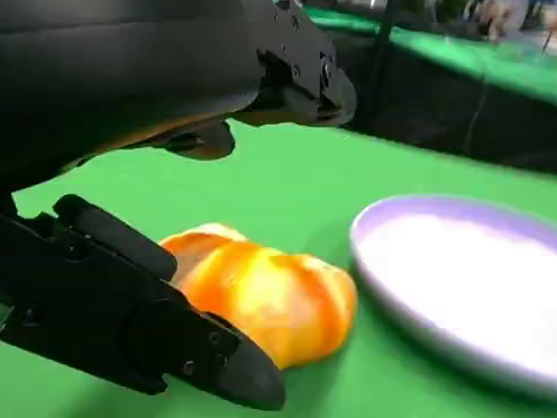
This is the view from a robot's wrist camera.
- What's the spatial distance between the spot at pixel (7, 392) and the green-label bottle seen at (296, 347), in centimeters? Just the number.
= not in frame
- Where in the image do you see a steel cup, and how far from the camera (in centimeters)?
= no steel cup in this image
